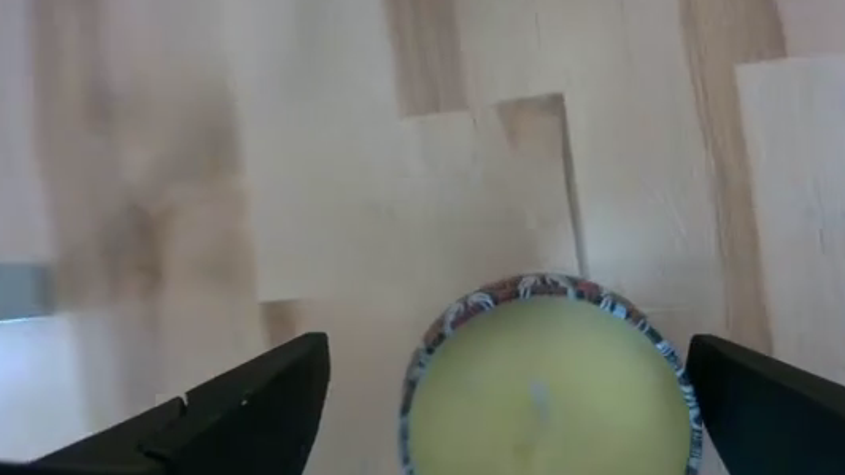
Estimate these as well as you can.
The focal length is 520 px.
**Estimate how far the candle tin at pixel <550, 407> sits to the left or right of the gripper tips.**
right by 7 millimetres

